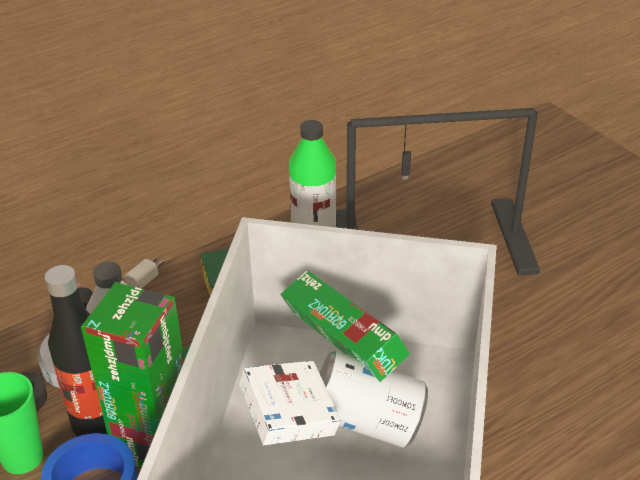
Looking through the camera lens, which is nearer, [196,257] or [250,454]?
[250,454]

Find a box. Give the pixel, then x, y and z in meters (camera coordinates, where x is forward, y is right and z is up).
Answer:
[345, 325], at (1.015, 0.027, -0.092)

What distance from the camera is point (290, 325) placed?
1218mm

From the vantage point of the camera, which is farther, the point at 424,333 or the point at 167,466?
the point at 424,333

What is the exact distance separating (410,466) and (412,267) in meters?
0.229

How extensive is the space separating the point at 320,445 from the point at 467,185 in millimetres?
541

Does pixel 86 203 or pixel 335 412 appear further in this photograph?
pixel 86 203

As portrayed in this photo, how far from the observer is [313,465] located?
1.055 meters

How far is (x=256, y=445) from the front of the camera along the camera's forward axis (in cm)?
107.7

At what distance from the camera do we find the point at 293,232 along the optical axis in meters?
1.116

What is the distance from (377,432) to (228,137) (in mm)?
2020

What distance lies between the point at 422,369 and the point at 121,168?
1.816 metres

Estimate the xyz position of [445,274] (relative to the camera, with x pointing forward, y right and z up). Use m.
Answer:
(1.114, 0.148, -0.041)

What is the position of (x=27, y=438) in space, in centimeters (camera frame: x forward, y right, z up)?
(102.3, -31.6, -21.4)

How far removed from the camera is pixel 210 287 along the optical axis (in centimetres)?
123.7

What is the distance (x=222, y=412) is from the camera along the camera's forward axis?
1.100 meters

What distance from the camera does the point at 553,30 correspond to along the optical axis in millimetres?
3405

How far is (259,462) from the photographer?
1059mm

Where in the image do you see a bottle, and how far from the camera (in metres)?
(72, 353), 0.997 metres
